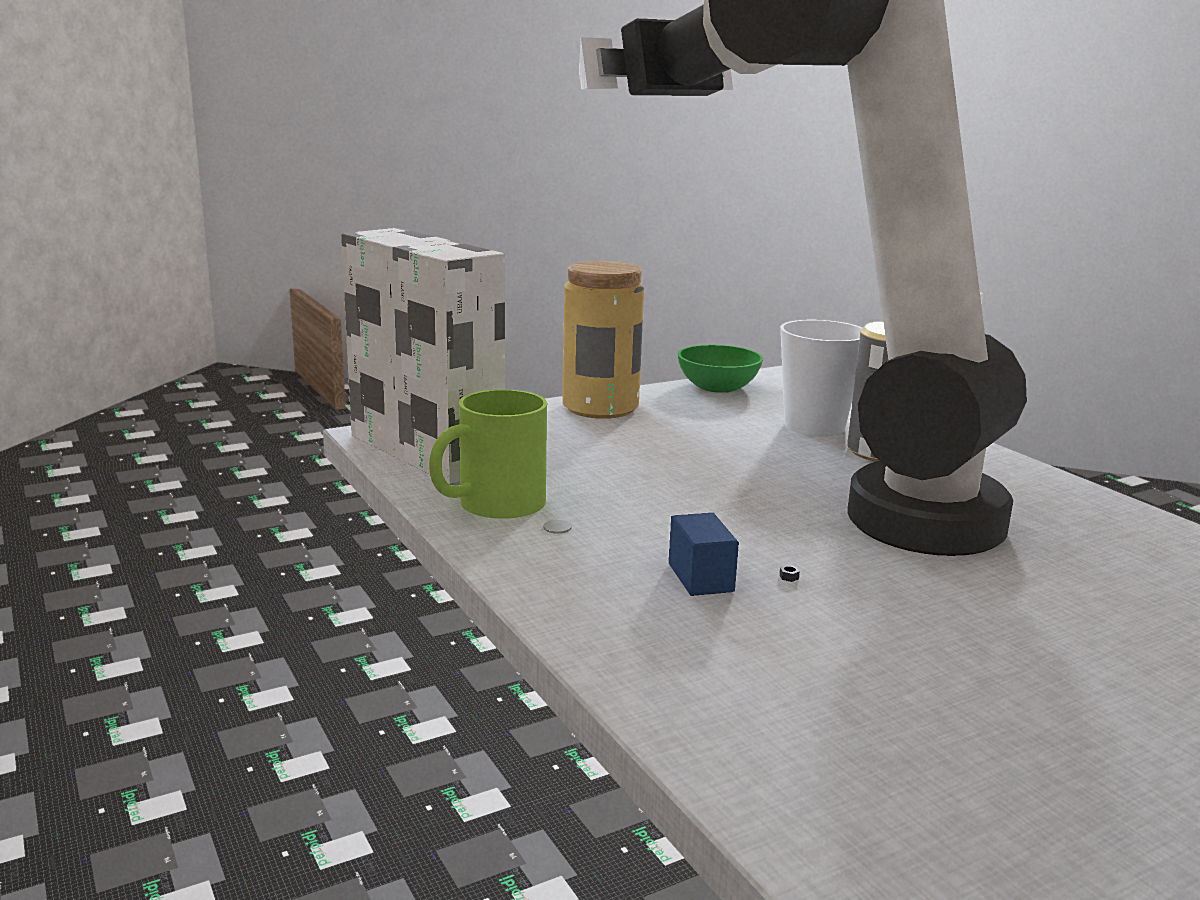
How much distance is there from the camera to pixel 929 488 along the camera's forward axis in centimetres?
84.3

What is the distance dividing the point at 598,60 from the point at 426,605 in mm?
1888

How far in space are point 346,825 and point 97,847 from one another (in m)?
0.401

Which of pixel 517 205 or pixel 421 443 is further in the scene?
pixel 517 205

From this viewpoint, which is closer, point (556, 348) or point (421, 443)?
point (421, 443)

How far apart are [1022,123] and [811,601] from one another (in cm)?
300.5

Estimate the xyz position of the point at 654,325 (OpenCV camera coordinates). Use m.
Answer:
(0.194, -0.444, 3.864)

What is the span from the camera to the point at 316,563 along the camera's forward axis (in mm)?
2779

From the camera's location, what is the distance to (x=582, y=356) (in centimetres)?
109.6

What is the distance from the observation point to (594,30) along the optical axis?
3.591 metres

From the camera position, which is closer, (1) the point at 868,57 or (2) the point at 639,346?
(1) the point at 868,57

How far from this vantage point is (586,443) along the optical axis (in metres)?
1.048

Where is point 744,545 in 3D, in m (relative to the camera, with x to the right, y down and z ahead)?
(0.112, 0.074, 0.842)

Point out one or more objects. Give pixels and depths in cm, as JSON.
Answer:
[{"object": "coin", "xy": [557, 526], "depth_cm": 85.9}, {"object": "nut", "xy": [789, 573], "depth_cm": 78.4}]

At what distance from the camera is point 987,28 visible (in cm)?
325.4

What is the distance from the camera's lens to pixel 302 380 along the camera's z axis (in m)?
4.262

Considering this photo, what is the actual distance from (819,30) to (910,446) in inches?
12.18

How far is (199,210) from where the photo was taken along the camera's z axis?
423.4 centimetres
